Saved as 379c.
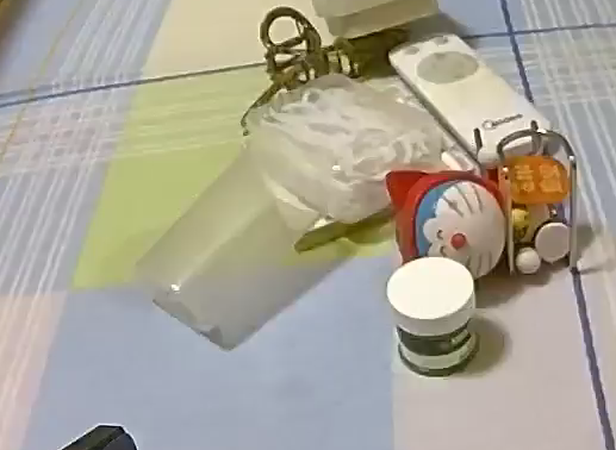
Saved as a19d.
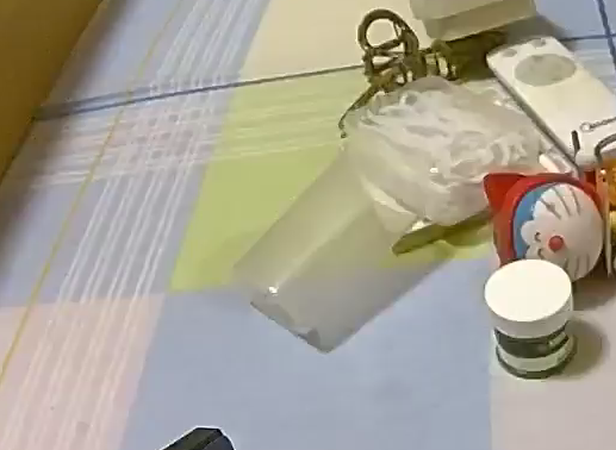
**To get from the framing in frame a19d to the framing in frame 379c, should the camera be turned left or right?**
right

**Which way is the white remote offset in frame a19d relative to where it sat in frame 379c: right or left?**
right

